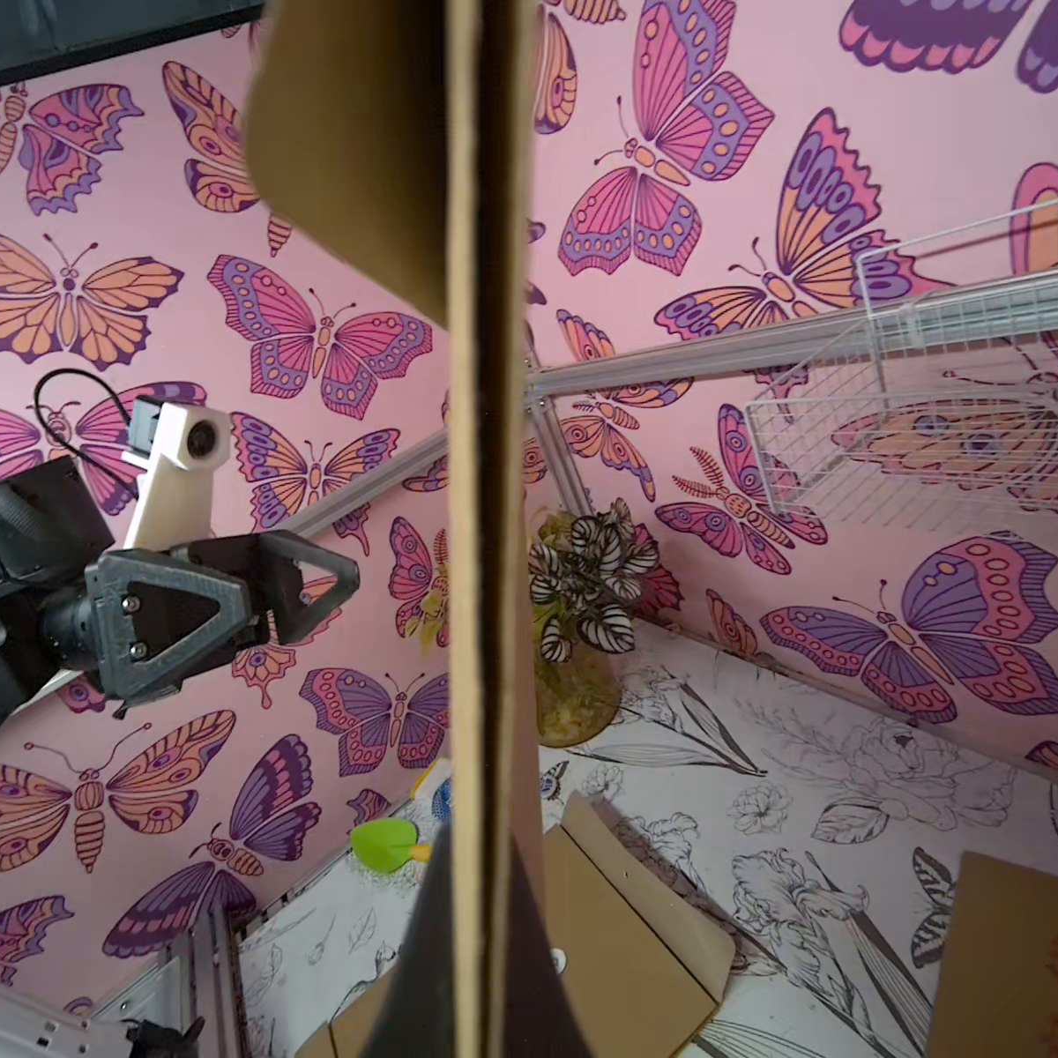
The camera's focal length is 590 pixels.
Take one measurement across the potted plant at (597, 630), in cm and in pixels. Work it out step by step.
Physical size ≈ 28.2 cm
Endpoints: (590, 515), (604, 727)
Size in pixels = √((604 - 590)² + (727 - 515)²) = 212 px
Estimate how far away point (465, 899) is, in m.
0.065
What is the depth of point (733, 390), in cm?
64.0
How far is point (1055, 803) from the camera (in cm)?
49.2
